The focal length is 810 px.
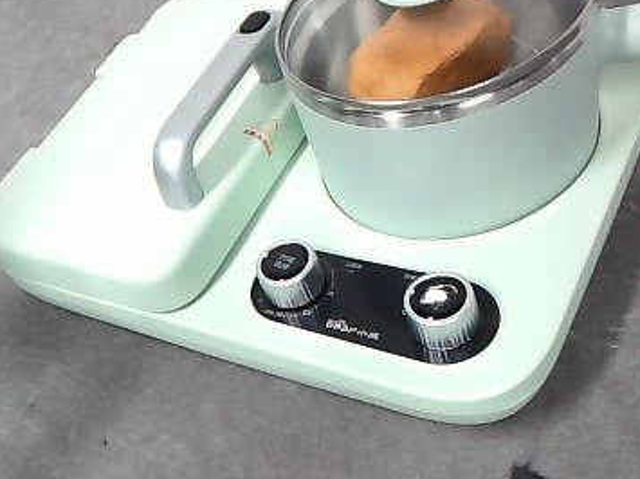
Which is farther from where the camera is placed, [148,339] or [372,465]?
[148,339]

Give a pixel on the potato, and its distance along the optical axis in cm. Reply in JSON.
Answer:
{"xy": [433, 49], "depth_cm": 41.3}

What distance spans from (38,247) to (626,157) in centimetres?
32.7

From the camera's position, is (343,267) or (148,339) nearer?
(343,267)

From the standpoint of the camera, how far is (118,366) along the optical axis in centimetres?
50.7

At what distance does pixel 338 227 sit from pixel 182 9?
235 millimetres

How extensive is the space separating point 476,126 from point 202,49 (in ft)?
0.783

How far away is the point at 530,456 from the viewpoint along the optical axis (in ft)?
1.312

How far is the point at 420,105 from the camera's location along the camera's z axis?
0.374 m

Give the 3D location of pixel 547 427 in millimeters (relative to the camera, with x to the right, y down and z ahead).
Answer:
(112, 93, 409)

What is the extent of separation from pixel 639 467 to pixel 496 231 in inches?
5.14

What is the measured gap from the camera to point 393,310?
1.341ft

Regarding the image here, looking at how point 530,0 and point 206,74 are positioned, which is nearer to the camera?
point 530,0

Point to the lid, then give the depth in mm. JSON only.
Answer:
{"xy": [446, 8], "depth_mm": 415}

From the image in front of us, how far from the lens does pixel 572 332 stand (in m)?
0.441

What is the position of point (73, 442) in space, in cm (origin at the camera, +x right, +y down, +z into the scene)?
(-15.0, 12.3, 47.6)

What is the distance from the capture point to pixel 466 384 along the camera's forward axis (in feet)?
1.226

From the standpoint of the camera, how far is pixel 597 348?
43.1 centimetres

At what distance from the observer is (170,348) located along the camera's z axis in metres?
0.505
